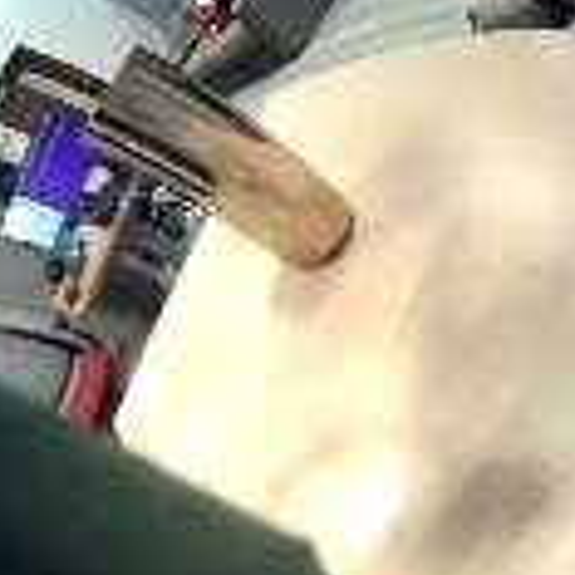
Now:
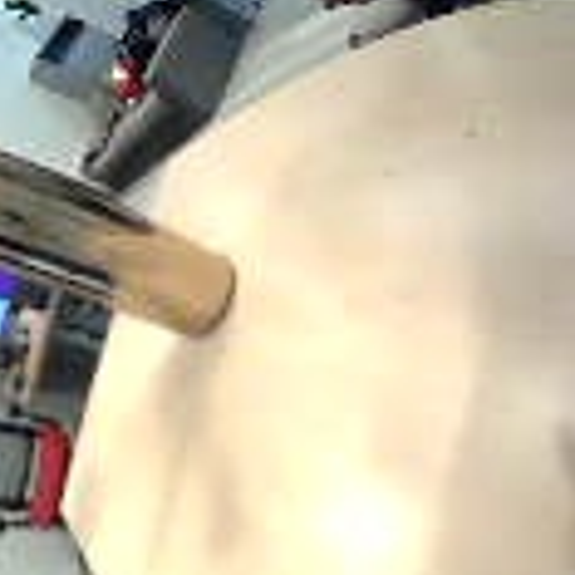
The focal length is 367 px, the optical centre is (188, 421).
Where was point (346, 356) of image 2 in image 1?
[458, 314]
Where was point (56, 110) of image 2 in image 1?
[130, 28]
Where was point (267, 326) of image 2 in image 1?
[379, 272]
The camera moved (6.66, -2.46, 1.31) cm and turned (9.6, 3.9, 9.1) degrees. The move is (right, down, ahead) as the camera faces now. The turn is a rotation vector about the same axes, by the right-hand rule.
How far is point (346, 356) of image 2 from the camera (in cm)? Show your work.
Same point in image 1: (458, 314)
Lens distortion: too large to triangulate
Estimated depth: about 25.7 cm
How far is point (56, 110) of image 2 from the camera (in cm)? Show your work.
Same point in image 1: (130, 28)
Lens distortion: too large to triangulate
Estimated depth: about 309.9 cm
